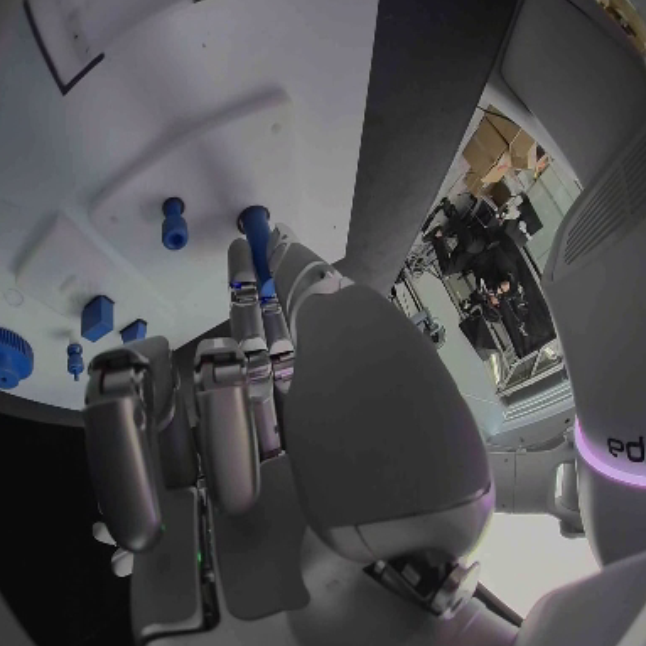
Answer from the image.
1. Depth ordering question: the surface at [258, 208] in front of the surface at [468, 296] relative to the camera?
Yep.
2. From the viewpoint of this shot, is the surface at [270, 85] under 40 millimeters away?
Nope.
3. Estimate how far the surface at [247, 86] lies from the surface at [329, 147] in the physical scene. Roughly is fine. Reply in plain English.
That's roughly 64 millimeters.
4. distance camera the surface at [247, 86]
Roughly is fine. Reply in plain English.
Close to 76 millimeters.
